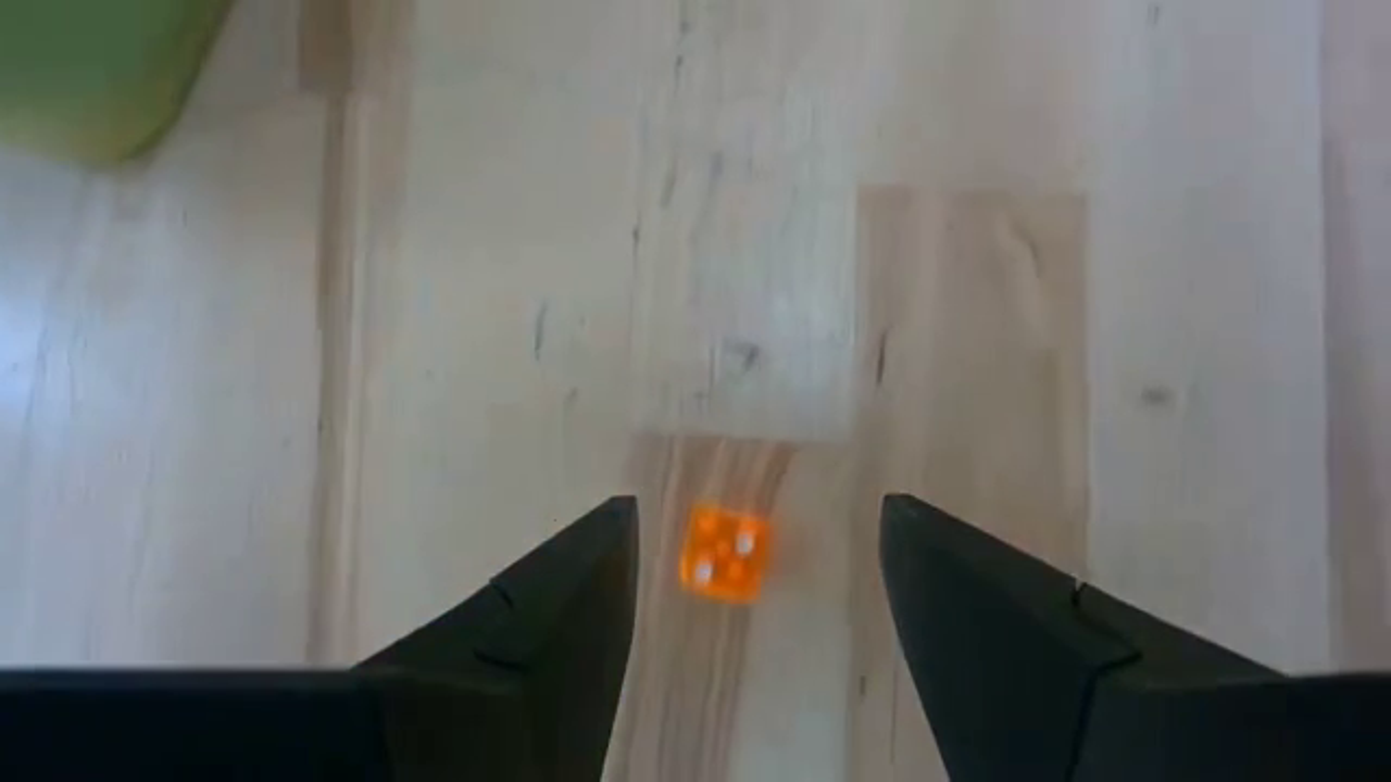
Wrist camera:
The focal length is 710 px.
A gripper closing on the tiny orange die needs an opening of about 16 mm.
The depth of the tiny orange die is 123 mm.
